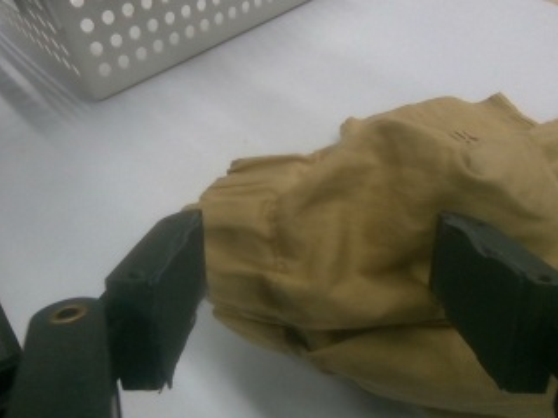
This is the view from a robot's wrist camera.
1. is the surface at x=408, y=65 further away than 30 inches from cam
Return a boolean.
False
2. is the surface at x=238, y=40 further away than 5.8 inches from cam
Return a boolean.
True
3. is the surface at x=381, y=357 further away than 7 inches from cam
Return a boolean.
False
